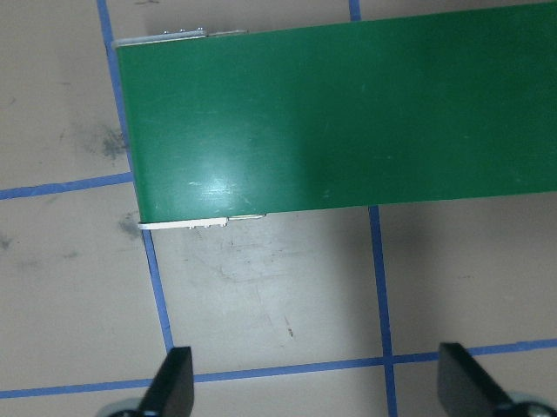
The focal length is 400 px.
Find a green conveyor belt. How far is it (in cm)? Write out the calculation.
Pixel: (348, 113)
Endpoints: (336, 24), (354, 205)
Span in the image = √((354 - 336)² + (205 - 24)²) = 182 px
True span ≈ 14.9 cm
Depth = focal length · true span / span in the image = 400 · 14.9 / 182 = 32.7 cm
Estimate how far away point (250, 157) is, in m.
0.35
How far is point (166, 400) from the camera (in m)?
0.11
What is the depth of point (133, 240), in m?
0.44
